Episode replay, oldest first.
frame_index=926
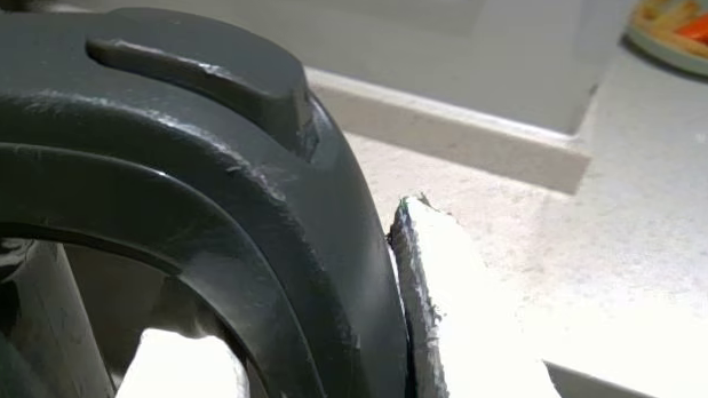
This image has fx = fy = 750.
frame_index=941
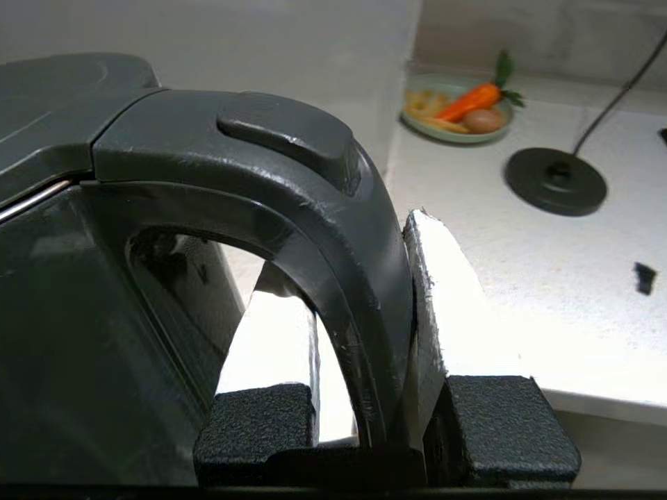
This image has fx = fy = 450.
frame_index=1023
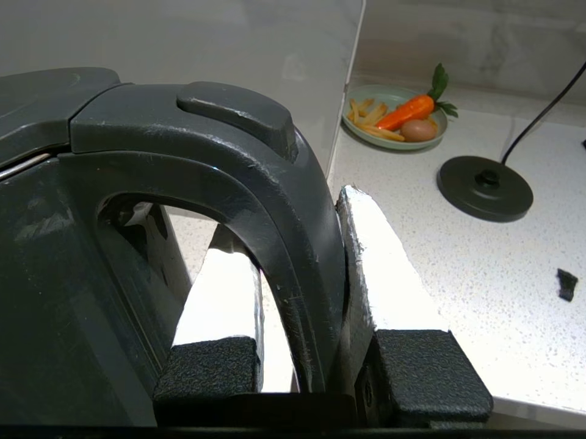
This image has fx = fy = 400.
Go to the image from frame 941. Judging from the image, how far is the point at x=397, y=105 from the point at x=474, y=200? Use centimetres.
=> Approx. 23.8cm.
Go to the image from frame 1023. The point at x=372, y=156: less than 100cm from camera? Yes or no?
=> Yes.
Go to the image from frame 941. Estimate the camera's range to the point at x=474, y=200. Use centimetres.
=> Approx. 63.4cm.
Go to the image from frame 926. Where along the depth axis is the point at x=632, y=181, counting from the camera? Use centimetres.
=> Approx. 66.1cm.
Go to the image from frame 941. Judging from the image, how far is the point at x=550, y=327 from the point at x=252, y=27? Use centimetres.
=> Approx. 42.9cm.
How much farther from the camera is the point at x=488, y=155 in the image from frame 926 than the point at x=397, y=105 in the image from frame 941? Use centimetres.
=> 18.3cm.
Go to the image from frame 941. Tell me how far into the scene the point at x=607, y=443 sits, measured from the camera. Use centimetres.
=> Approx. 55.4cm.
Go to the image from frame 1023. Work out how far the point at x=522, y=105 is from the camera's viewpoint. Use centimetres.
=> Approx. 82.0cm.
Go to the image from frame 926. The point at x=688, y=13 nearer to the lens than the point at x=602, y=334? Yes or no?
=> No.
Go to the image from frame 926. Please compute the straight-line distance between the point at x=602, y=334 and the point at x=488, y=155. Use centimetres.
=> Approx. 17.4cm.
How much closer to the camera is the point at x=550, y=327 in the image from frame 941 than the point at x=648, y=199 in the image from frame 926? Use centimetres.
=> 15.1cm.
